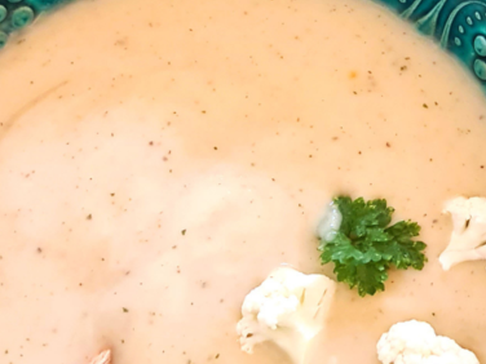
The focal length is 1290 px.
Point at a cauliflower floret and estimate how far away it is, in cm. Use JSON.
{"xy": [477, 232], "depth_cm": 36.4}
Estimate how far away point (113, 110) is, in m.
0.380
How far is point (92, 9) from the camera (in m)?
0.387
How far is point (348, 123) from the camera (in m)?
0.376
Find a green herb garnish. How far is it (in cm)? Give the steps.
Pixel: (370, 244)
Edges: (323, 240), (425, 256)
Size in pixels = √((425 − 323)² + (256 − 240)²) = 103 px
Real size ≈ 2.9 cm
Distance = focal length × real size / size in pixels = 1290 × 2.9 / 103 = 36.3 cm
